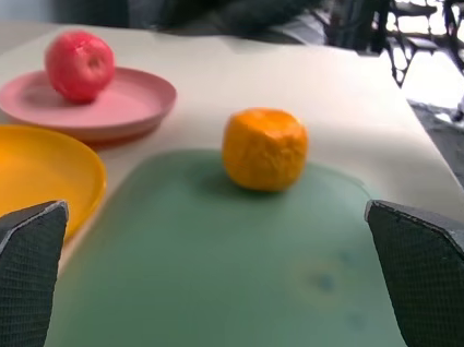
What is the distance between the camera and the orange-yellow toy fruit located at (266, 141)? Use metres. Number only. 0.317
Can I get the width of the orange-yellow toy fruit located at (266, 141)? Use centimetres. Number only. 6.4
